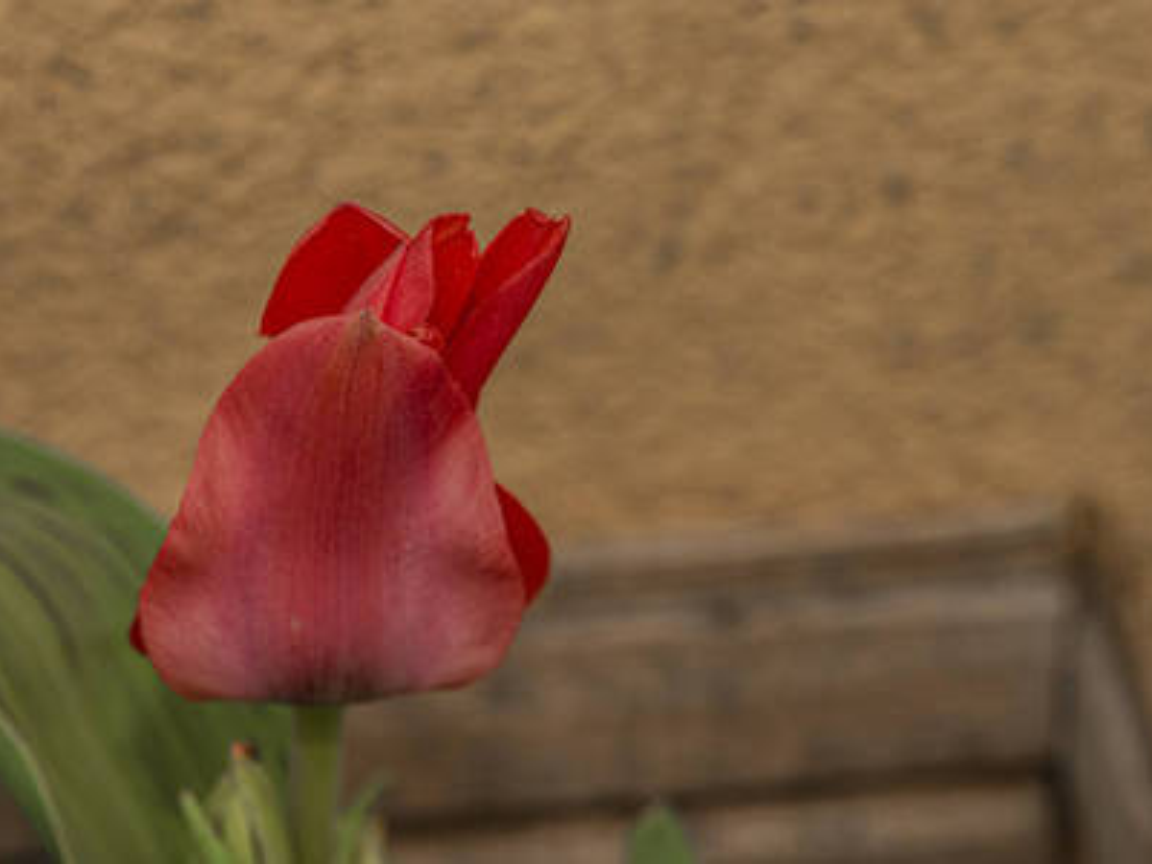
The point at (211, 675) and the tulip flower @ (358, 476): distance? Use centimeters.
3.5 cm
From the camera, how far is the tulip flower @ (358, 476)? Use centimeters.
27.7 cm
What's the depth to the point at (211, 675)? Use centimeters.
29.2 cm
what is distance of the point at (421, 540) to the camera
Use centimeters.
28.2 cm
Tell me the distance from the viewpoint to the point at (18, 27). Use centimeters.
41.5 cm
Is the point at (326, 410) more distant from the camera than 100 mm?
yep
